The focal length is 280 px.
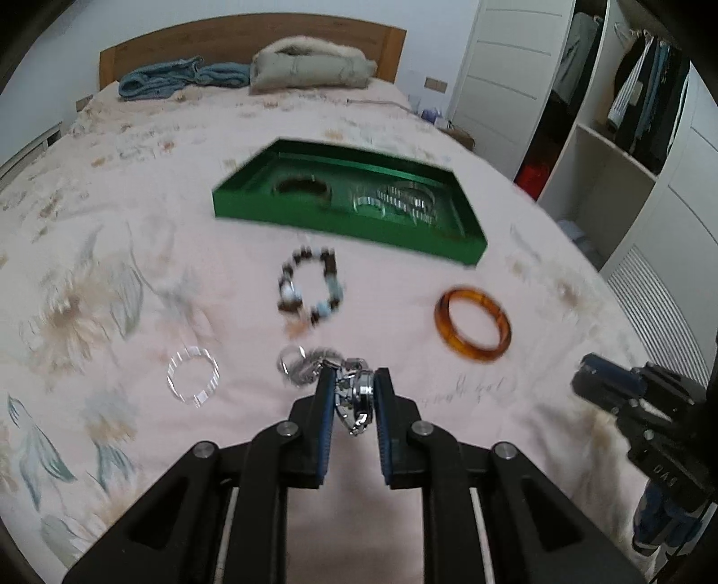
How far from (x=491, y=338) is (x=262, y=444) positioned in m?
0.21

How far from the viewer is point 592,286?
1.052 feet

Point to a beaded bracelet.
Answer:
[311, 288]

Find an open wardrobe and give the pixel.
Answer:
(628, 134)

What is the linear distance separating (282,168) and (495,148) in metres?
1.43

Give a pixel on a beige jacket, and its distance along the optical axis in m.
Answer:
(309, 67), 0.803 m

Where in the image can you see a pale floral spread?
(112,202)

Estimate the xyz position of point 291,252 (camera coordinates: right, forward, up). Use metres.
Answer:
(-0.059, 0.246, 0.046)

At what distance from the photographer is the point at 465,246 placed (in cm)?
26.7

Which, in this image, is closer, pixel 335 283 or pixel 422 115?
pixel 335 283

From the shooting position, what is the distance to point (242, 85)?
0.88m

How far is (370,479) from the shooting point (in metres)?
0.14

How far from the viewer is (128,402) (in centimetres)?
12.7

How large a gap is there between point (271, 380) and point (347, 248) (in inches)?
5.84

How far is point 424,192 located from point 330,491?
1.294 feet

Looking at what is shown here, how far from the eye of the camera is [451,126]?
1.39 m

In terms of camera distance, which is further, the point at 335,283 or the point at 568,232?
the point at 568,232

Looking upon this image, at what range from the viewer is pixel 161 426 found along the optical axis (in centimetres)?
12.7

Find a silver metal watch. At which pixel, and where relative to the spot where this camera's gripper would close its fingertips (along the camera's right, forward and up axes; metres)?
[354, 397], offset (0.000, -0.021, -0.005)

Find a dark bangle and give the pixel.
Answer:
[302,186]

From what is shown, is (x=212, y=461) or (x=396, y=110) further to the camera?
(x=396, y=110)

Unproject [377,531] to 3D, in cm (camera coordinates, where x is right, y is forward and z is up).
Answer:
(1.2, 11.5, -12.9)

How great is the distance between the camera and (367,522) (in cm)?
11.9
